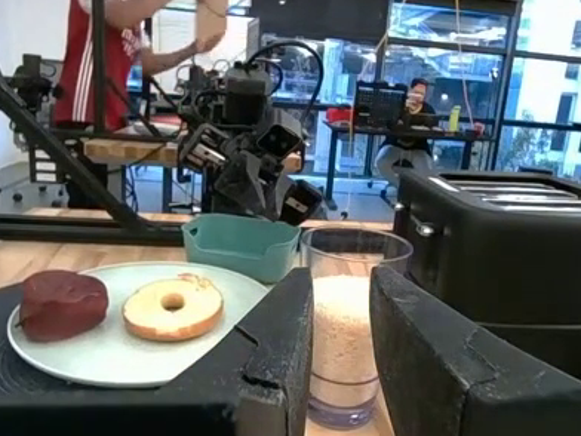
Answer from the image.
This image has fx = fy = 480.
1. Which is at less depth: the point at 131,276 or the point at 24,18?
The point at 131,276, it seems.
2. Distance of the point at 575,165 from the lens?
Maybe 4.30 metres.
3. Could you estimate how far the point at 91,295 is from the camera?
I'd say 0.47 metres.
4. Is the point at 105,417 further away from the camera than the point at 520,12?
no
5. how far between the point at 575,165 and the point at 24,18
roughly 4.66 metres
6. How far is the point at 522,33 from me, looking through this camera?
Roughly 4.20 metres from the viewpoint.
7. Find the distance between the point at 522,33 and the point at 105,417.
Close to 4.93 metres.
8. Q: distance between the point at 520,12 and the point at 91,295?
I get 4.68 metres.
